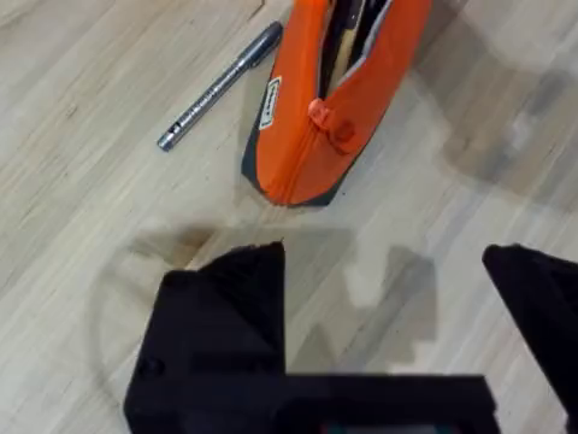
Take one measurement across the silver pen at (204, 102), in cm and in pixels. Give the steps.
Real size: about 14.2 cm
Endpoints: (160, 147), (281, 26)
Size in the image = sqrt((281 - 160)^2 + (147 - 26)^2) = 171 px
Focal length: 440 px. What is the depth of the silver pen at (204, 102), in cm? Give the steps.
Distance = focal length * real size / size in the image = 440 * 14.2 / 171 = 36.5 cm
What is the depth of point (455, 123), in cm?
37.7
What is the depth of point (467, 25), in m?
0.390
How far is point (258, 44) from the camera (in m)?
0.360
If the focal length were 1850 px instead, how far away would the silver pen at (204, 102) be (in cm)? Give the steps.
Distance = focal length * real size / size in the image = 1850 * 14.2 / 171 = 153.6 cm
